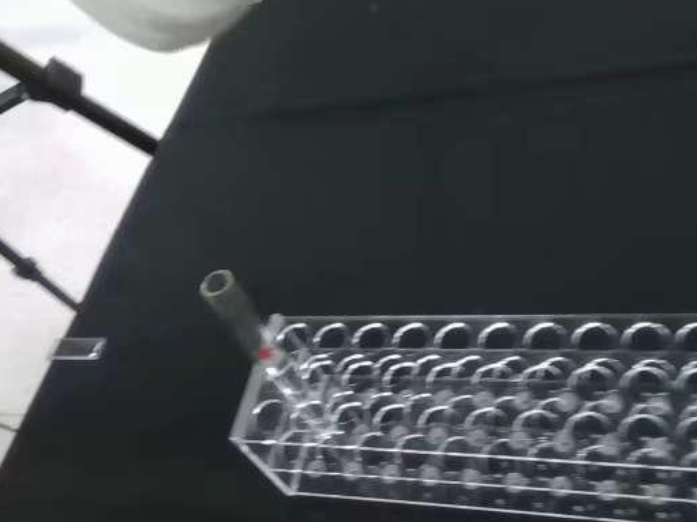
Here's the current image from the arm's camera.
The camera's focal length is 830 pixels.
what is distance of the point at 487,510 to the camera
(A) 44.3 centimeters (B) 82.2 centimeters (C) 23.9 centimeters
(A) 44.3 centimeters
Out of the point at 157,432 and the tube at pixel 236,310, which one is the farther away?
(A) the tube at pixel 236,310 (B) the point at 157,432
(B) the point at 157,432
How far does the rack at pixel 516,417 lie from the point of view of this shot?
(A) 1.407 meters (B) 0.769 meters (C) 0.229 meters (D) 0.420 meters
(D) 0.420 meters
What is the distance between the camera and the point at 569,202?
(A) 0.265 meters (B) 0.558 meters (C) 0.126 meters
(B) 0.558 meters
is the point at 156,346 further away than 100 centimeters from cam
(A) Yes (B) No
(B) No
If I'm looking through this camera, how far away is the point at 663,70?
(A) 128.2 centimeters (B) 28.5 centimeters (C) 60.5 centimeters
(C) 60.5 centimeters
